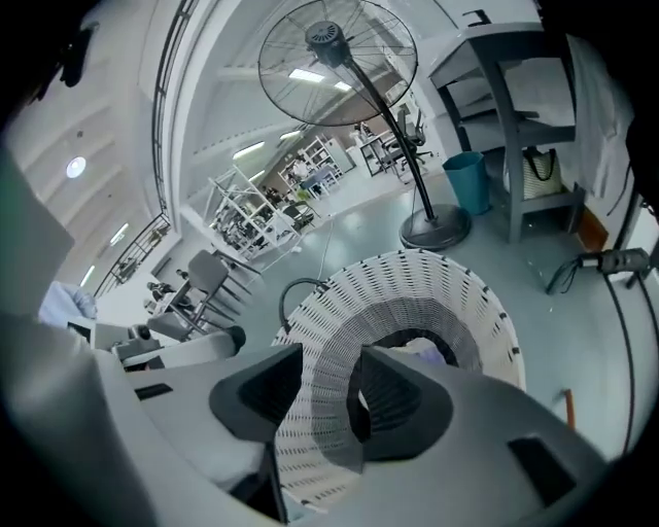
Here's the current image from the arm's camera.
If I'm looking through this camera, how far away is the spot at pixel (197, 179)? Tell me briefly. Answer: Roughly 300 centimetres.
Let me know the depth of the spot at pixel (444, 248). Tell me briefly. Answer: 64 centimetres.
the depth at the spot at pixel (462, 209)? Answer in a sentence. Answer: I'd estimate 68 centimetres.
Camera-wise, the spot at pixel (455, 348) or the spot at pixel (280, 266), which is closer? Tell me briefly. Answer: Should be the spot at pixel (455, 348).
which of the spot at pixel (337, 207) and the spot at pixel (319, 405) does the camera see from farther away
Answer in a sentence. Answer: The spot at pixel (337, 207) lies farther out.
